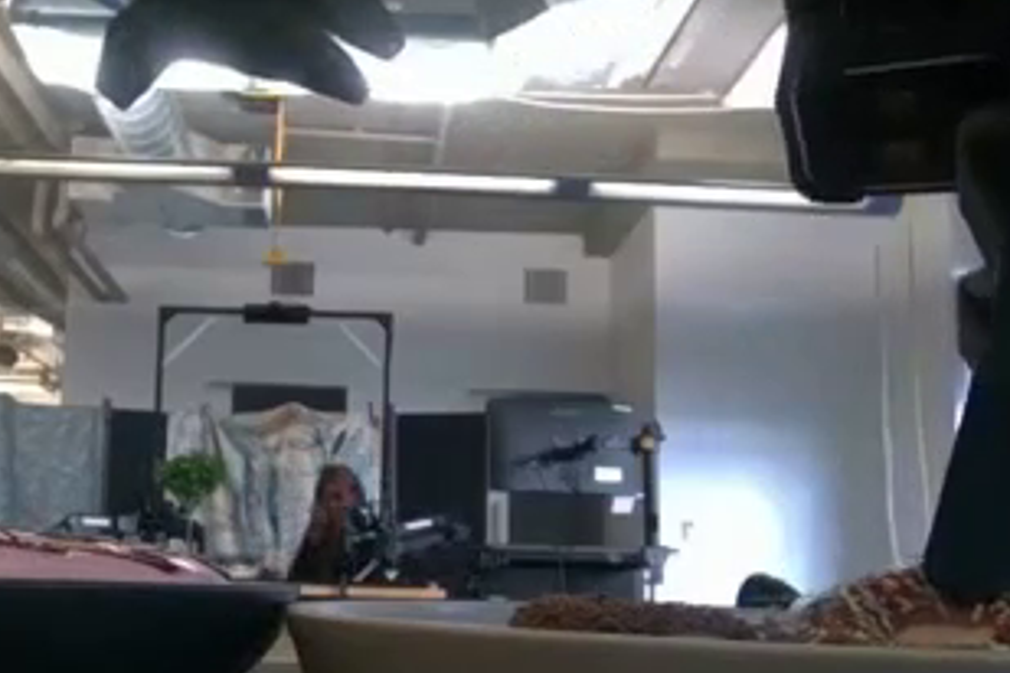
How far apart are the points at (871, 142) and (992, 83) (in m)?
0.028
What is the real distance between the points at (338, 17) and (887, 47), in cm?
20.4
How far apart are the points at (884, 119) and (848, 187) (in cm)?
2.6
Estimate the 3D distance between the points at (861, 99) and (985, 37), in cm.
2.6
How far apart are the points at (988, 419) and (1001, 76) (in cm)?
7.9
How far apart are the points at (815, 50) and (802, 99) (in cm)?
1.3
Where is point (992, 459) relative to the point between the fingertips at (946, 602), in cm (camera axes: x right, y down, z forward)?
0.0, -2.6, -1.4
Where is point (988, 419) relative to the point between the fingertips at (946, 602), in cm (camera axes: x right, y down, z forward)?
0.0, -3.3, -1.3
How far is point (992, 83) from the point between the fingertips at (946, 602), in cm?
10.6
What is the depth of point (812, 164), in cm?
25.2
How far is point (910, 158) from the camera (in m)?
0.241
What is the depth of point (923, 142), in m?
0.235
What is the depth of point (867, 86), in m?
0.224
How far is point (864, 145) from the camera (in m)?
0.241
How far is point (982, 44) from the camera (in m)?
0.206
